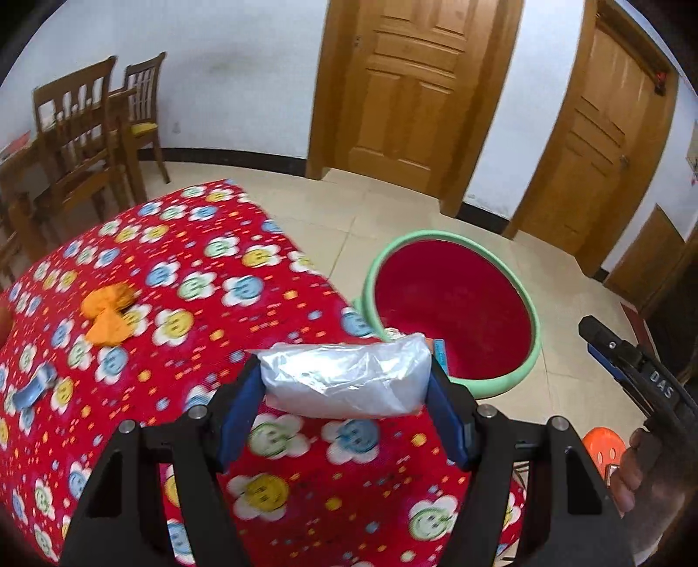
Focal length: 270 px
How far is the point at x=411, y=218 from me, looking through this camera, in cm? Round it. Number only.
146
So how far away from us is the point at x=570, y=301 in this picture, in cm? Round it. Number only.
123
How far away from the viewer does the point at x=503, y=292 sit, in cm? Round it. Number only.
36
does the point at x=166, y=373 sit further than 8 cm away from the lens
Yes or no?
yes
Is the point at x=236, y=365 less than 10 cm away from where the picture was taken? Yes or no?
no
